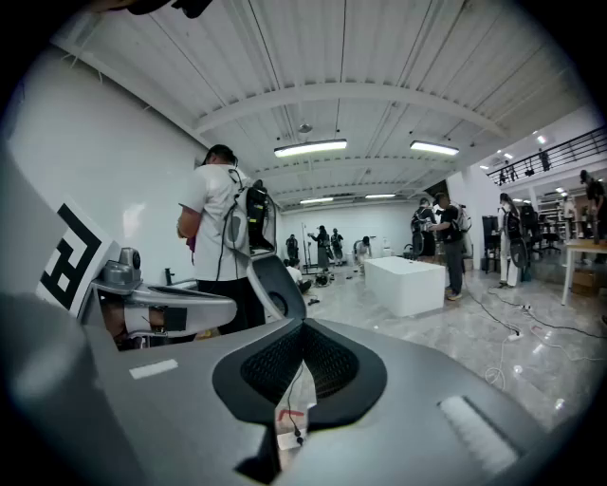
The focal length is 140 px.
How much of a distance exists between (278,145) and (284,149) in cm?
32.8

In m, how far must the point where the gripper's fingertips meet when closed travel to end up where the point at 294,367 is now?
0.044

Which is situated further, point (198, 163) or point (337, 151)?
point (337, 151)

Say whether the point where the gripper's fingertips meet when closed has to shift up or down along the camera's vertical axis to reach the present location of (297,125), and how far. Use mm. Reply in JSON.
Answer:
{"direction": "up", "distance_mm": 1795}

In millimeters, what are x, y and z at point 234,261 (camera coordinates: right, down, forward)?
(-345, 80, 666)

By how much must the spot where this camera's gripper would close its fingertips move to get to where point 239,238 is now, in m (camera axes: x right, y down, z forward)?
(-0.298, -0.084, 0.530)

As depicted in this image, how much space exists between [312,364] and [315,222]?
4072 millimetres

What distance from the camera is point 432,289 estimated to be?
1296mm

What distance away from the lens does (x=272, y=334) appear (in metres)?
0.080

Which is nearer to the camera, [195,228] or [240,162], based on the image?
[195,228]

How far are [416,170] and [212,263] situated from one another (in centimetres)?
434.9

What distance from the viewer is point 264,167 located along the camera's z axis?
2.688m

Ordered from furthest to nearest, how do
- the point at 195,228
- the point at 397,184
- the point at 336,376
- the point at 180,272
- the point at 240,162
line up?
the point at 397,184
the point at 240,162
the point at 180,272
the point at 195,228
the point at 336,376

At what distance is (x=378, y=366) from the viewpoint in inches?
1.81

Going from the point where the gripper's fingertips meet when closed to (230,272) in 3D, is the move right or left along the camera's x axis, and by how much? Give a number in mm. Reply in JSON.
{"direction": "left", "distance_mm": 355}

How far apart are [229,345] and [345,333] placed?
0.069m

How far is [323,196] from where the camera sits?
395.3cm

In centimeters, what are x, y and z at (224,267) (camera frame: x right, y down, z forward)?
(-38.9, 10.6, 63.8)

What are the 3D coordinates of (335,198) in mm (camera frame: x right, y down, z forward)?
(894, -1355, 4029)

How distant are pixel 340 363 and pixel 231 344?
0.202 feet

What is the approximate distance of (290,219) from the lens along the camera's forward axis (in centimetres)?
416.3

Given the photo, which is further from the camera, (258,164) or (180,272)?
(258,164)

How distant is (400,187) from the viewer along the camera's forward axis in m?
3.465

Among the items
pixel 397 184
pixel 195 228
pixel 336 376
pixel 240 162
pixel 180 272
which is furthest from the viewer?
pixel 397 184

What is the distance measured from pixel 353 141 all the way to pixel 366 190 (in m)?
1.818

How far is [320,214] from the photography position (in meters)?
4.106

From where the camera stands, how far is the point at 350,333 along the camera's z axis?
79mm
